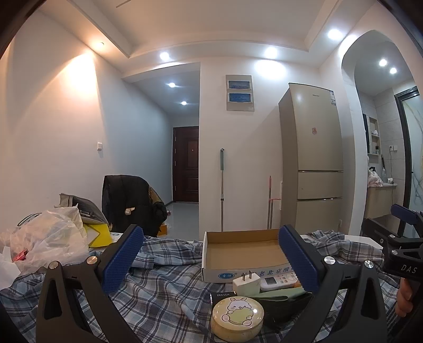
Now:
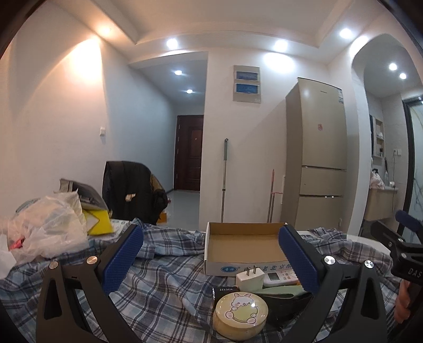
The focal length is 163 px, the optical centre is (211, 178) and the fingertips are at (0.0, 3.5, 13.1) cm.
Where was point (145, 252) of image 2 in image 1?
[144, 262]
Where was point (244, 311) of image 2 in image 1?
[240, 314]
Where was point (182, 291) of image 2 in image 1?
[180, 298]
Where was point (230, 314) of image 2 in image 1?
[226, 317]
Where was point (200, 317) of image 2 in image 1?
[199, 321]
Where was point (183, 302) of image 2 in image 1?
[182, 308]
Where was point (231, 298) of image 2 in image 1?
[228, 302]
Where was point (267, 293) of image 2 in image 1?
[264, 297]
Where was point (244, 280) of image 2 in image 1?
[241, 285]
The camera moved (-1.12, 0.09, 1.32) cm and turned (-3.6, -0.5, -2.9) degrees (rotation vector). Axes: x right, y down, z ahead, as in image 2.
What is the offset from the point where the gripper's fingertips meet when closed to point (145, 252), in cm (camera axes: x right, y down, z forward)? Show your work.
Same point in image 1: (144, 262)
Lens distortion: too large to triangulate
Depth by eye ≈ 29.2 cm
Right of the camera ≈ -13.7 cm
Down from the camera ≈ 15.4 cm
Offset = (right, down, depth) - fingertips = (-13.7, 15.4, 29.2) - (0.0, 3.5, 13.1) = (-13.7, 11.9, 16.1) cm
Would the fingertips close on that exact spot? no
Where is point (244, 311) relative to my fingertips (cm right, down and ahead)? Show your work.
Same point in image 1: (240, 314)
Lens distortion: too large to triangulate
Depth by eye ≈ 14.5 cm
Right of the camera ≈ 4.0 cm
Down from the camera ≈ 16.4 cm
Offset = (right, down, depth) - fingertips = (4.0, 16.4, 14.5) - (0.0, 3.5, 13.1) = (4.0, 12.9, 1.4) cm
Would the fingertips close on that exact spot? no
